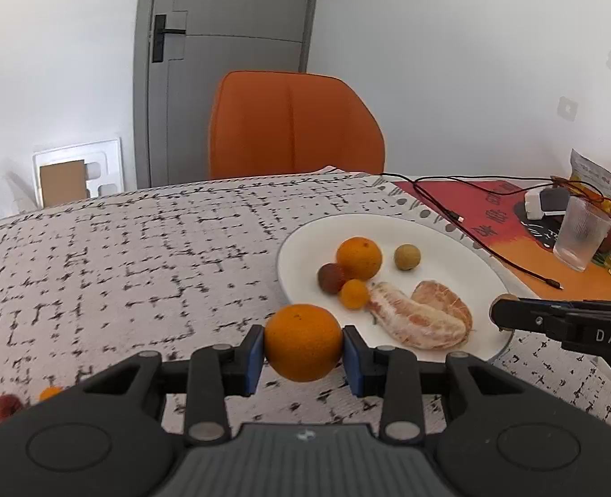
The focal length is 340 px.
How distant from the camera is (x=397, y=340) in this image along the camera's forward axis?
239mm

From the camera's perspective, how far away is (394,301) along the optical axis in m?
0.255

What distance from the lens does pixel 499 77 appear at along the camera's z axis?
0.742 metres

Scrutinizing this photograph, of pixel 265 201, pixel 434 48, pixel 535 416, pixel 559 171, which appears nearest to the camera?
pixel 535 416

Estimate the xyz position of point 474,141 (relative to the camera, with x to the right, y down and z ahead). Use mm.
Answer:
(510, -323, 880)

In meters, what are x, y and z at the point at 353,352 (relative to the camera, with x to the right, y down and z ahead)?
(0.017, 0.037, 0.116)

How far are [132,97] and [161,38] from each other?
11.96 inches

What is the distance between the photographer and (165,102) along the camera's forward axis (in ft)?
4.478

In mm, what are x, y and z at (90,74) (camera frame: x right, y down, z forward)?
(-964, -782, 1121)

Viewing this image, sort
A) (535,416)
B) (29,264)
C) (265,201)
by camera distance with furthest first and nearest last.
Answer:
(265,201) → (29,264) → (535,416)

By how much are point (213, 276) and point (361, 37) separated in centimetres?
133.1

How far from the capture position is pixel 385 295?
265 millimetres

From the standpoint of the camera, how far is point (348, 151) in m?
0.833

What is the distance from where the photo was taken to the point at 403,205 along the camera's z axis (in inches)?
18.44

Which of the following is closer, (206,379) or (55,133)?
(206,379)

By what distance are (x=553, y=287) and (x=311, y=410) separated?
370 mm

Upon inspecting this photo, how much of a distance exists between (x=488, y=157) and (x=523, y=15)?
1.493 feet

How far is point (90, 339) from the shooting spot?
0.200 meters

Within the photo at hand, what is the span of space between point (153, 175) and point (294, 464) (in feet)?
5.552

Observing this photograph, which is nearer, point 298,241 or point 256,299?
point 256,299

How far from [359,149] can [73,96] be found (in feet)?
4.269

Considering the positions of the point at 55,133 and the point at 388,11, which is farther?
the point at 55,133

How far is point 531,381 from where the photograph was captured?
21.7cm
